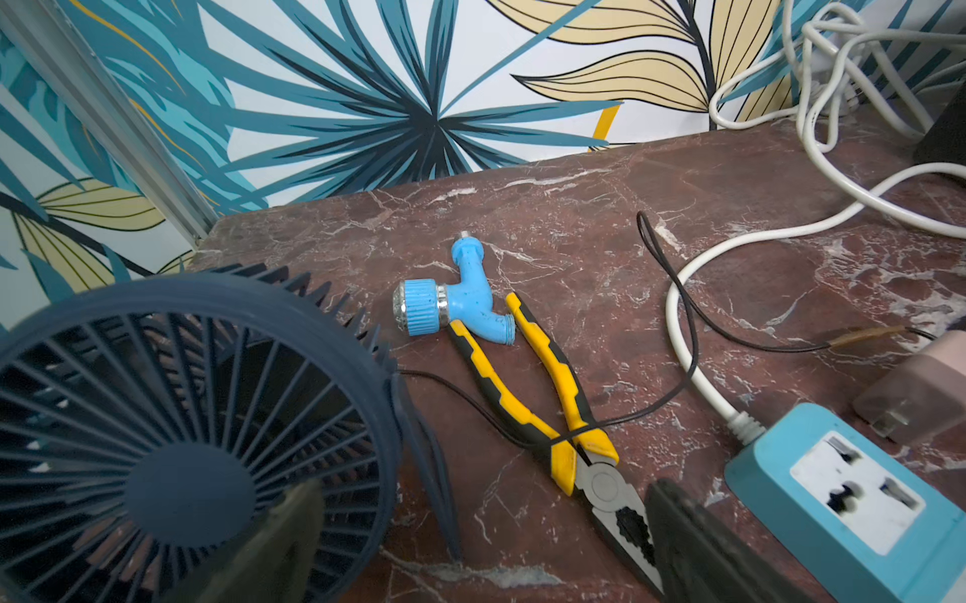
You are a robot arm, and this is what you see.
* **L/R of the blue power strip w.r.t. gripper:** right
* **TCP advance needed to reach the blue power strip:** 2.0 cm
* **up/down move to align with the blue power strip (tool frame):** down: 4.5 cm
